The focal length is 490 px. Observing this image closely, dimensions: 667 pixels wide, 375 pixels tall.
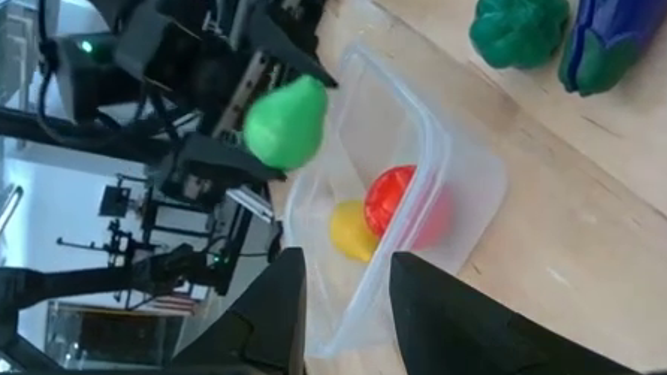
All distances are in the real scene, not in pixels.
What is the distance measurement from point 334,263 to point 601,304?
0.287m

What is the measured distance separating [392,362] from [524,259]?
5.59 inches

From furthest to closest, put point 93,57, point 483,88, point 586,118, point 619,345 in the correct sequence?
point 93,57 → point 483,88 → point 586,118 → point 619,345

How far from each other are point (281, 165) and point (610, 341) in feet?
0.607

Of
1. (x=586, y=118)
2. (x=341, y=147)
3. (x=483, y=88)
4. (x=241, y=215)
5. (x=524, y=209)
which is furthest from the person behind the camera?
(x=241, y=215)

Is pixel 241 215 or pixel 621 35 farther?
pixel 241 215

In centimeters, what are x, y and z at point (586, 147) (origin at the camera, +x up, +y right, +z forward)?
(1.9, 11.9, 23.8)

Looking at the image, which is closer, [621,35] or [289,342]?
[289,342]

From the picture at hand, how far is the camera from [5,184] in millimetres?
4134

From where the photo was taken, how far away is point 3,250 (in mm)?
4171

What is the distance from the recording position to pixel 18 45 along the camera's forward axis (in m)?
4.089

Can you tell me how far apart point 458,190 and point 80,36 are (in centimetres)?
30.3

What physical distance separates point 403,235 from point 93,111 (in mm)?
266

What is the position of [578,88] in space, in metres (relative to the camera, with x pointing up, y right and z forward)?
(0.043, 0.105, 0.218)

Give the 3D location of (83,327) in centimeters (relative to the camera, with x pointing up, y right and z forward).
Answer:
(-118.0, -210.3, 388.0)

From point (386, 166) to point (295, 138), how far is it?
0.495 ft

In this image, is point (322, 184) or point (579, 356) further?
point (322, 184)

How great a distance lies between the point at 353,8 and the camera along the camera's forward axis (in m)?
0.567

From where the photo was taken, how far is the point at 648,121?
0.698 ft

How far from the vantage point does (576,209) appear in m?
0.237

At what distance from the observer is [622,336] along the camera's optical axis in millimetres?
205

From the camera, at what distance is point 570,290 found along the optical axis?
0.232 metres

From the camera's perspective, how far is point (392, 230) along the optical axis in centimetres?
24.3
